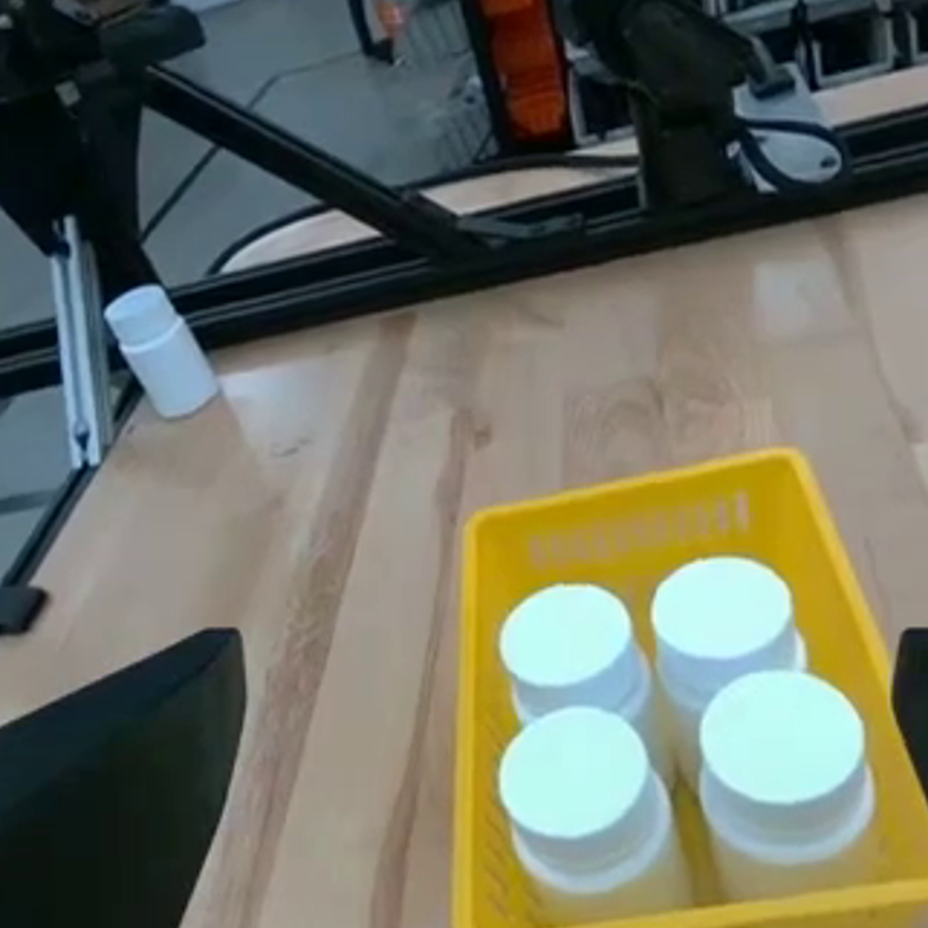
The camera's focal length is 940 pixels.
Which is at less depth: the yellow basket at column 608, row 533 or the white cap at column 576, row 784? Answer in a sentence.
Of the yellow basket at column 608, row 533 and the white cap at column 576, row 784, the one in front from the camera's view is the white cap.
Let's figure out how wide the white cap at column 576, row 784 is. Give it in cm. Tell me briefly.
The white cap at column 576, row 784 measures 3.4 centimeters across.
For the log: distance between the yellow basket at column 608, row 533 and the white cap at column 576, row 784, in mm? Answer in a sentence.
The yellow basket at column 608, row 533 and the white cap at column 576, row 784 sit about 115 millimeters from each other.
